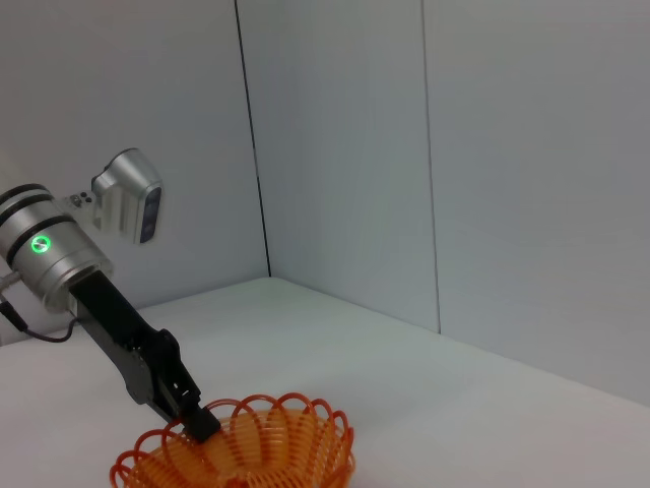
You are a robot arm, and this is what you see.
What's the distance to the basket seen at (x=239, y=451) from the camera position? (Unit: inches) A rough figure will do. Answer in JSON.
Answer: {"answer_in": 17}
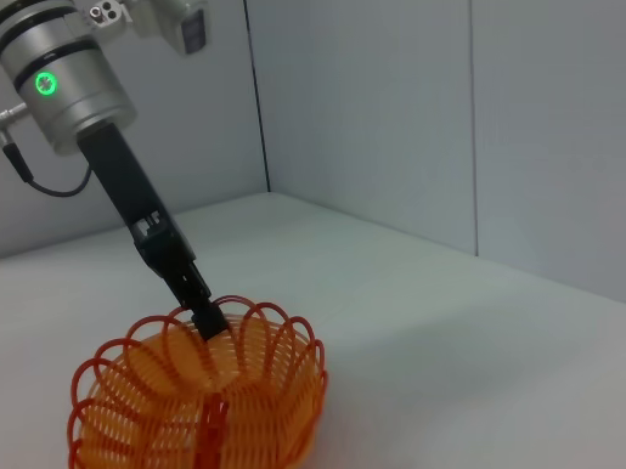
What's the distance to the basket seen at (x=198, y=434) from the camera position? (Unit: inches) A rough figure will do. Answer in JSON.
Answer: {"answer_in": 16}
